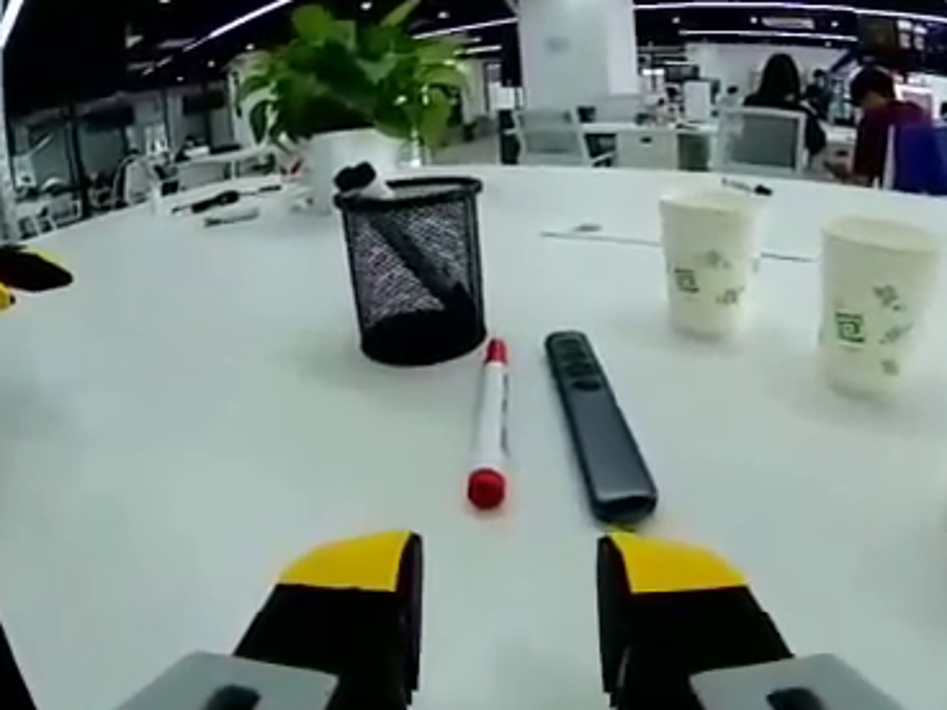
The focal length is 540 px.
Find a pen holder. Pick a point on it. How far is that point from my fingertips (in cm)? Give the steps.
Where the fingertips would meet: at (537, 515), depth ≈ 12.8 cm
Pen holder: at (413, 243), depth ≈ 28.9 cm
Ahead = object depth - fingertip depth = 28.9 - 12.8 = 16.1 cm
Right of the fingertips ≈ -5.4 cm
Down from the fingertips ≈ -8.3 cm
Distance = √(ahead² + right² + down²) = √(16.1² + (-5.4)² + (-8.3)²) = 18.9 cm
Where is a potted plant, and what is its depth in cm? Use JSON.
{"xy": [343, 88], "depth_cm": 70.3}
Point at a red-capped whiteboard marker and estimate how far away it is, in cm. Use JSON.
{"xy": [487, 482], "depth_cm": 19.0}
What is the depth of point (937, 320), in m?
0.30
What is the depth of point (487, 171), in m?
1.19
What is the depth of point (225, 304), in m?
0.44
